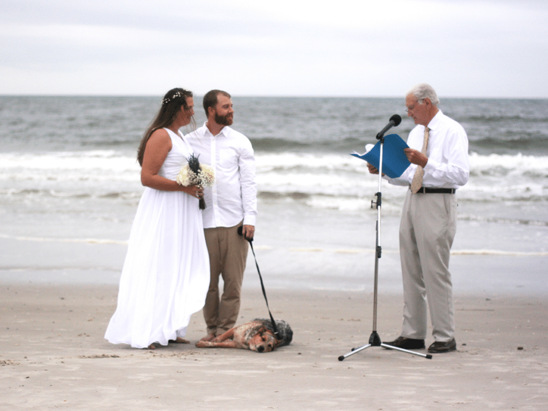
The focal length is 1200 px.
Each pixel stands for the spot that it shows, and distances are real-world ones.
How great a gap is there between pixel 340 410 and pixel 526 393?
3.77ft

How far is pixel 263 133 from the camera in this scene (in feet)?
179

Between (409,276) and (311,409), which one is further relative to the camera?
(409,276)

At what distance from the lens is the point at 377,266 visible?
7.73m

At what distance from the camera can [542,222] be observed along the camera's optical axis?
73.6ft

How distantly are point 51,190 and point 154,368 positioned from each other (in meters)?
23.5

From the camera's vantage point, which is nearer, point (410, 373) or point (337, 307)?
point (410, 373)

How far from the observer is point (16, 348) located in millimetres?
8289

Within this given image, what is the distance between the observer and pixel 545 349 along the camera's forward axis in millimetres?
8648

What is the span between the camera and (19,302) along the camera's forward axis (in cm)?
1194

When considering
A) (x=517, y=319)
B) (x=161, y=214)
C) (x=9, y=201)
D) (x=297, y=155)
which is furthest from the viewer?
(x=297, y=155)

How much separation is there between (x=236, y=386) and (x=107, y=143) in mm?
44935

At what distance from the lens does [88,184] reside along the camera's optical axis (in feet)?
106

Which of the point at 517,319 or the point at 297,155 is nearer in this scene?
the point at 517,319

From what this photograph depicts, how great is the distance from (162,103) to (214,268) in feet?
4.37

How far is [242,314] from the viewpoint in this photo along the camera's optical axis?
37.2 ft

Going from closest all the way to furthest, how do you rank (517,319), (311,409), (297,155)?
(311,409) → (517,319) → (297,155)

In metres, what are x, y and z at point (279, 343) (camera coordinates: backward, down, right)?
(-8.80, 1.01, 0.04)

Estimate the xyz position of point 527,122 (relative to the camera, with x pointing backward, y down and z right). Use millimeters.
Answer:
(-60219, -4177, 12747)

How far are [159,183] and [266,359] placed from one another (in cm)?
144

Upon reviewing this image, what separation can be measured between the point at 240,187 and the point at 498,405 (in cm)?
362

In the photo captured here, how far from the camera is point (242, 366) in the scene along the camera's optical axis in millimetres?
7453

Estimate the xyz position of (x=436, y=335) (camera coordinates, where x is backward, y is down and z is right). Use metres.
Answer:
(-8.43, 0.92, 1.14)
